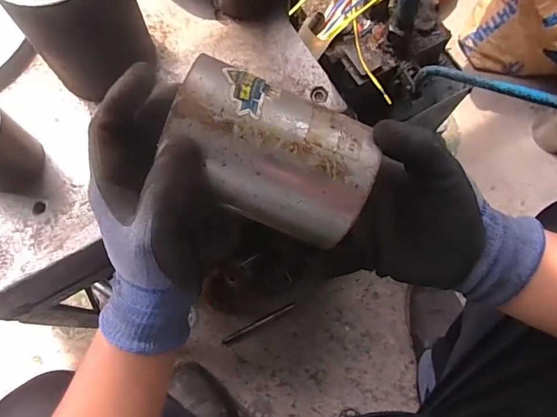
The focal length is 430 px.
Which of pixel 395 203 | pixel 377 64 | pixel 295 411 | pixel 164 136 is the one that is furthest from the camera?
pixel 295 411

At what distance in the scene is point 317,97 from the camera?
0.49m

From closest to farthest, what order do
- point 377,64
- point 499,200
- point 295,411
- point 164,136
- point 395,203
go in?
point 164,136 < point 395,203 < point 377,64 < point 295,411 < point 499,200

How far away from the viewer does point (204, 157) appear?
0.26m

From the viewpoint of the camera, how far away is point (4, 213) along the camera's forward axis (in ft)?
1.44

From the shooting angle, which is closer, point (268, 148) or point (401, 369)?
point (268, 148)

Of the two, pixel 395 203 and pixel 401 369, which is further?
pixel 401 369

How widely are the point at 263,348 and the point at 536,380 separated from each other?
0.51 meters

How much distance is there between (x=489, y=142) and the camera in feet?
3.17

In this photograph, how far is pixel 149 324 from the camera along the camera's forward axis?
0.944ft

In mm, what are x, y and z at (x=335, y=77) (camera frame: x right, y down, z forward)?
(82, -189, 631)

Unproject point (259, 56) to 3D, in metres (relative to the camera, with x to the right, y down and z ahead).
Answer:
(-0.023, -0.176, 0.502)

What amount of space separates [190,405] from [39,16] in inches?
25.43

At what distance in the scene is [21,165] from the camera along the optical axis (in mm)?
429

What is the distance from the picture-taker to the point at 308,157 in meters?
0.27

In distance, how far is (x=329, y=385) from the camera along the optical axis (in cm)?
82.1

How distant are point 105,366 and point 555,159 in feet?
3.29

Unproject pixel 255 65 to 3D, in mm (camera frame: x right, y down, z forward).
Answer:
(-27, -165, 500)

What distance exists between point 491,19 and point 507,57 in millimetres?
90

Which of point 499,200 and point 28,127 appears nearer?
point 28,127

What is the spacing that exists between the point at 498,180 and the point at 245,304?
59.7 centimetres

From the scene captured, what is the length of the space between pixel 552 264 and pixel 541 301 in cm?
3.2

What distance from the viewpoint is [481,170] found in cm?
96.0
